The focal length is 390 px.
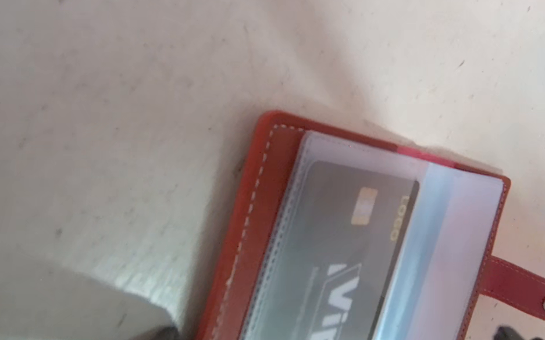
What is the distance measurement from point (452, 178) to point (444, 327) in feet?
0.241

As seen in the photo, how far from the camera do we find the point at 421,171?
0.131m

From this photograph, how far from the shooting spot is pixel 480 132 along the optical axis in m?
0.162

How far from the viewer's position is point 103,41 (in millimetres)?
75

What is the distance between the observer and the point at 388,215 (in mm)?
126

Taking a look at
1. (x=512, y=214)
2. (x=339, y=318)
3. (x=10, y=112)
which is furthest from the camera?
(x=512, y=214)

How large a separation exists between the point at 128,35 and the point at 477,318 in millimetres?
229

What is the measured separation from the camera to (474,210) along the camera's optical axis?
16.3cm

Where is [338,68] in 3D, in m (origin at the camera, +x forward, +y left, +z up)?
(0.107, -0.019, 0.027)

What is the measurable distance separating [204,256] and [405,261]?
0.078 meters

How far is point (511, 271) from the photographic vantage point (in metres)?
0.194

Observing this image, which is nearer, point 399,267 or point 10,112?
point 10,112

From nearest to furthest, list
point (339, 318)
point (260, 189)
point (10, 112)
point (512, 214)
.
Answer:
point (10, 112) → point (260, 189) → point (339, 318) → point (512, 214)

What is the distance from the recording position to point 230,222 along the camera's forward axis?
0.329 feet

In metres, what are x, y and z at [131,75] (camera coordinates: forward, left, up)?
(0.079, 0.026, 0.018)

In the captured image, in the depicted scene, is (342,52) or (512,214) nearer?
(342,52)

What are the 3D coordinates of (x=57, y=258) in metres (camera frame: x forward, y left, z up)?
(0.084, 0.040, -0.015)

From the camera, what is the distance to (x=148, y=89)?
8.2 centimetres

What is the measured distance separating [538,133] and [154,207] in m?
0.213

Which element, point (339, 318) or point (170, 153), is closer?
point (170, 153)

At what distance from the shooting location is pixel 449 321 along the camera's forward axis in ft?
0.585

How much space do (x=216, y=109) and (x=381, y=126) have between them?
5.9 cm

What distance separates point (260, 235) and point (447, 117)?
0.293 feet
